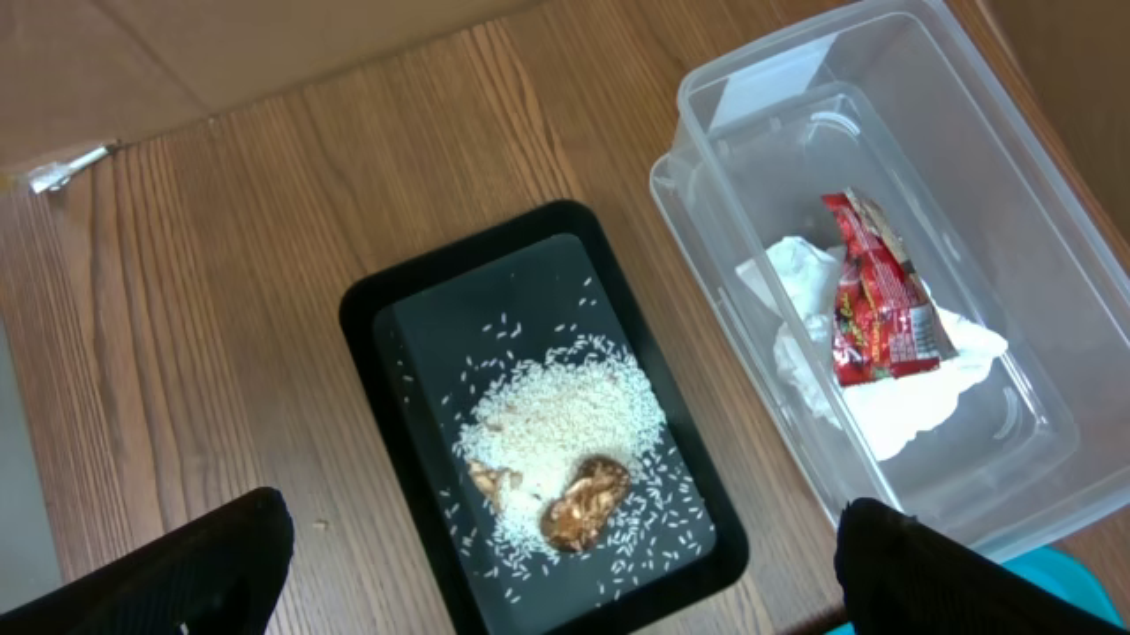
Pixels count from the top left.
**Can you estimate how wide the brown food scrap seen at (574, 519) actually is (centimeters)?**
3.3 centimetres

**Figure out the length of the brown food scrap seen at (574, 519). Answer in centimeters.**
6.8 centimetres

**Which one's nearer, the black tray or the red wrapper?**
the red wrapper

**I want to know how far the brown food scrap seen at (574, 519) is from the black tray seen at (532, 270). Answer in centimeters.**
17.7 centimetres

